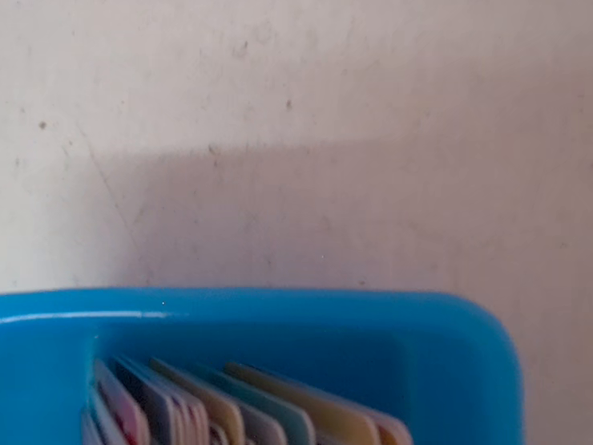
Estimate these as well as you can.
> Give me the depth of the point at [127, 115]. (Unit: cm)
12.7
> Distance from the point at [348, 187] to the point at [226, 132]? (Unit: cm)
3.0
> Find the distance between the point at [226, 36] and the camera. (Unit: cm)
12.6
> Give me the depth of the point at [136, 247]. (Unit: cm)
12.6
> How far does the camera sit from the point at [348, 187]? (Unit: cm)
12.1
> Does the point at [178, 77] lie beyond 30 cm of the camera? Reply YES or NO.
NO
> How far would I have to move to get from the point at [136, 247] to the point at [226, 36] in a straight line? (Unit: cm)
5.1
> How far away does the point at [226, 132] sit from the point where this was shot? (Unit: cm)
12.5
